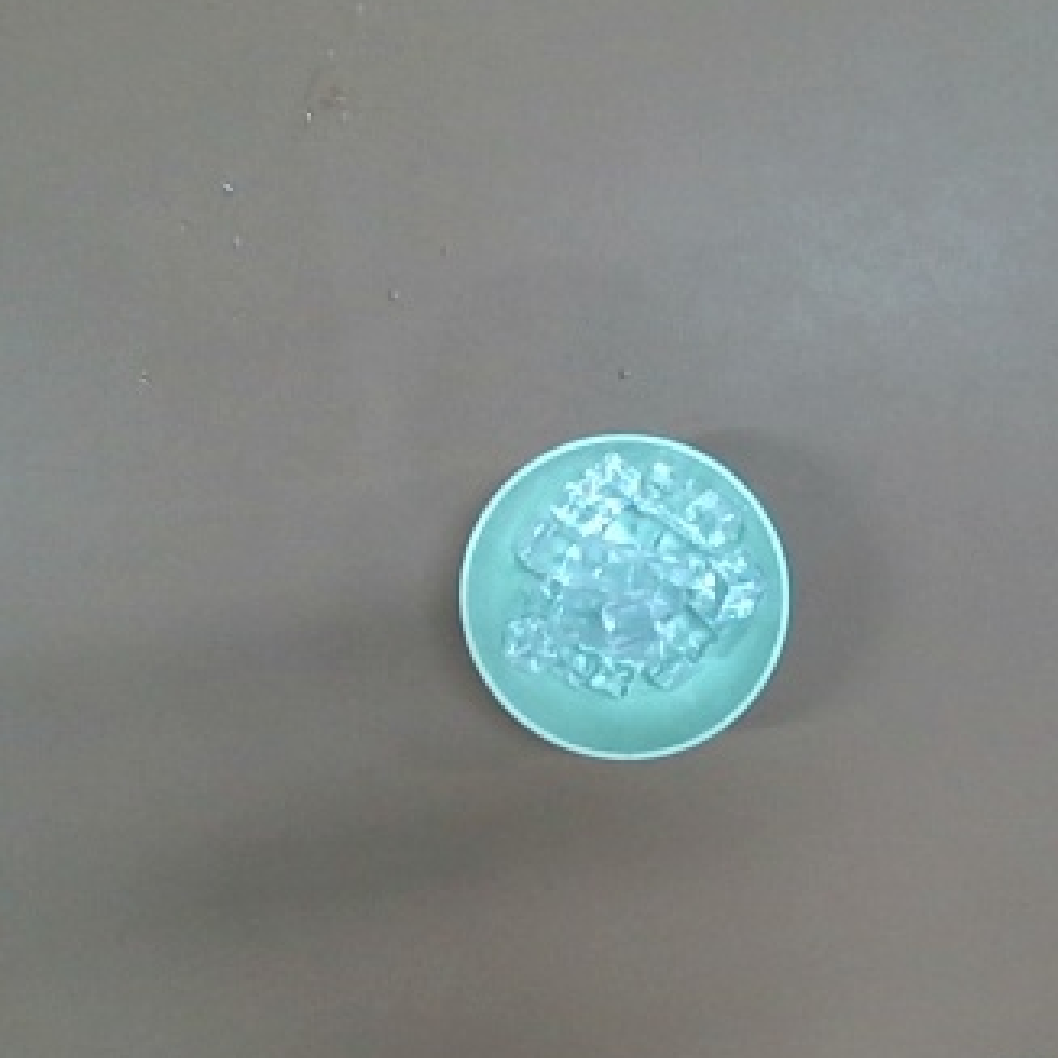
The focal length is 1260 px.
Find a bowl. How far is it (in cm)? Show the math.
Pixel: (645, 726)
Edges: (461, 596), (787, 596)
Span in the image = 787 − 461 = 326 px
Real span ≈ 13.5 cm
Depth = focal length × real span / span in the image = 1260 × 13.5 / 326 = 52.2 cm
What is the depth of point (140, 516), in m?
0.557
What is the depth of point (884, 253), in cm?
53.5
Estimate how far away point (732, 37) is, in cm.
51.9
